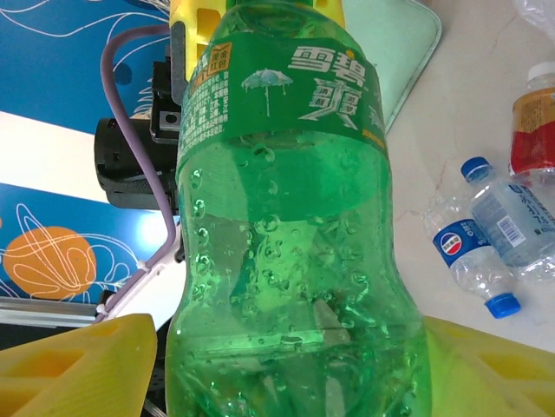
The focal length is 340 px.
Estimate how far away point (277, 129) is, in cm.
7.6
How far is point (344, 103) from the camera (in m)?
0.08
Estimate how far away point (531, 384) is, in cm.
6.0
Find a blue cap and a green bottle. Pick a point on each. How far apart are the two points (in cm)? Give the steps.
Blue cap: at (501, 306), depth ≈ 37.1 cm
Green bottle: at (297, 321), depth ≈ 7.0 cm
Gap in the image plane ≈ 25.8 cm
Depth gap = 37.1 - 7.0 = 30.1 cm
Distance = √(gap in the image plane² + depth gap²) = √(25.8² + 30.1²) = 39.6 cm
